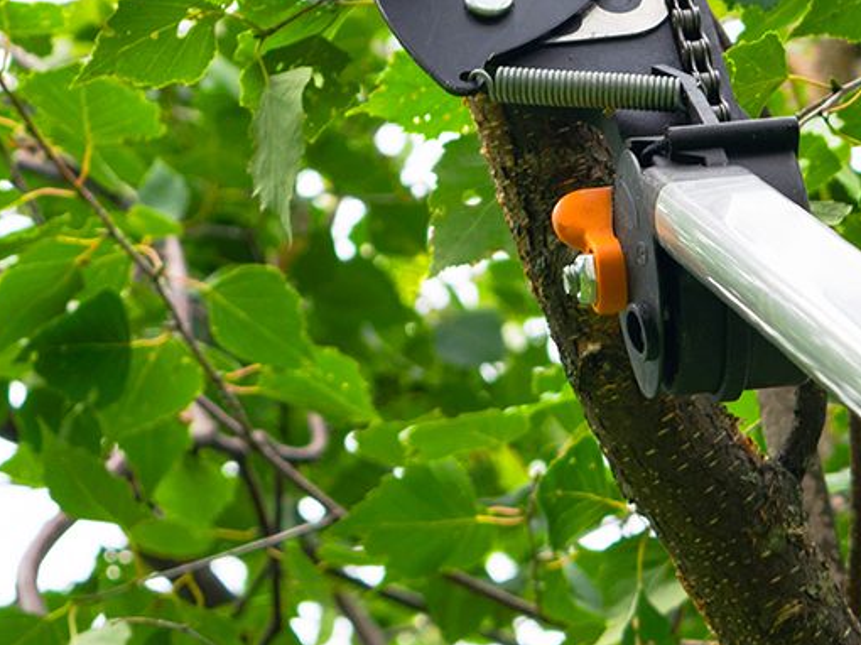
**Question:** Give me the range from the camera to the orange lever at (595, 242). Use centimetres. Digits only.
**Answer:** 91.3

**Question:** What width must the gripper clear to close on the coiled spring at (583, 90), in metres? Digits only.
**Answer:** 0.010

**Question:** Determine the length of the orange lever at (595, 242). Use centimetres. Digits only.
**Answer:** 3.9

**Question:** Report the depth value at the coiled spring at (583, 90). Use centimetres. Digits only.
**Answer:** 94.3

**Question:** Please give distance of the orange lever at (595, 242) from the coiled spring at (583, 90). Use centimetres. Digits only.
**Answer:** 5.5

